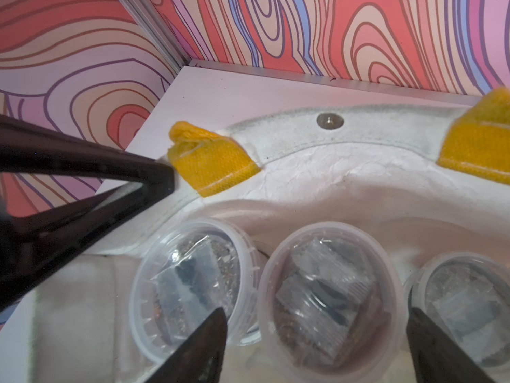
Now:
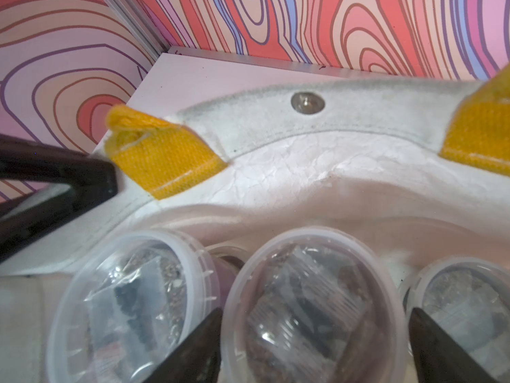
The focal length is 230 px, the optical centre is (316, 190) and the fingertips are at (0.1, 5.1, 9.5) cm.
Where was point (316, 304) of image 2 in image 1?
[331, 283]
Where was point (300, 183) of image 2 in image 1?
[318, 185]
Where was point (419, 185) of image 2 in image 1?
[422, 188]
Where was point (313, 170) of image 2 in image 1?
[330, 174]
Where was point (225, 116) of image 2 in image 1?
[262, 130]
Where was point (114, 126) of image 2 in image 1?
[177, 137]
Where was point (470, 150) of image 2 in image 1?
[461, 160]
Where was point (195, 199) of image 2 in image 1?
[232, 197]
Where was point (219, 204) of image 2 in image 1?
[251, 201]
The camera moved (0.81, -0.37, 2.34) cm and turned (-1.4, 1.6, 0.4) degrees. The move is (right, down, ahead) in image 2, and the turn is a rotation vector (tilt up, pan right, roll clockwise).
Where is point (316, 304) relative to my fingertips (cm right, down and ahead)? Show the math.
Same point in image 1: (331, 283)
Lens distortion: small
Without the rotation = (331, 283) rotated by (1.4, -1.6, -0.4) degrees = (325, 276)
Disparity in y = 276 - 304 = -28 px
Pixels from centre = 276 - 190 = 86 px
Depth = (focal length * move down - pixels from centre * move ahead) / disparity = (230 * (-0.37) - 86 * 2.34) / (-28) = (-85.1 - 201.24) / (-28) = -286.34 / (-28) = 10.2 cm
Right of the camera: about 0.0 cm
Down from the camera: about 4.7 cm
From the fingertips = (right, down, depth) - fingertips = (0.0, 4.7, 10.2) - (0.1, 5.1, 9.5) = (-0.1, -0.4, 0.7) cm
If I closed now, would that point be between the fingertips? maybe
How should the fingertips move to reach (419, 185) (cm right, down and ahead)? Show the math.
Same point in image 1: (422, 188)
Lens distortion: small
Without the rotation = (422, 188) rotated by (1.4, -1.6, -0.4) degrees = (414, 182)
Disparity in x = 414 - 419 = -5 px, too small to triangulate
Estimated depth: about 12.1 cm
Right of the camera = (x - centre x) * depth / focal length = (419 - 316) * 12.1 / 230 = 5.4 cm
Down from the camera = (y - centre y) * depth / focal length = (185 - 190) * 12.1 / 230 = -0.3 cm
From the fingertips = (right, down, depth) - fingertips = (5.4, -0.3, 12.1) - (0.1, 5.1, 9.5) = (5.3, -5.4, 2.6) cm
If I closed now, would that point be between the fingertips? no
